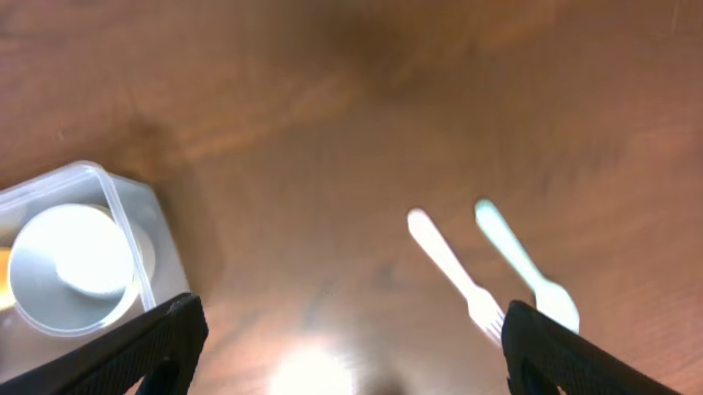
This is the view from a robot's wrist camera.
**Is the container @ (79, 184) sitting left or right of the fingertips? Tell me briefly.**
The container lies to the gripper's left.

**Is the white plastic utensil @ (555, 302) sitting left or right of the fingertips? Tell me briefly.**
The white plastic utensil @ (555, 302) lies to the gripper's right.

**What's the approach distance from the fingertips to the white plastic utensil @ (555, 302) in cm? Answer in a sentence.**
Along the gripper's pointing direction, the white plastic utensil @ (555, 302) lies ahead of the fingertips by 22.7 cm.

**How far does the container lie from the point of view of this shot in cm? Answer in a sentence.**
Judging by eye, the container is 32.9 cm from the camera.

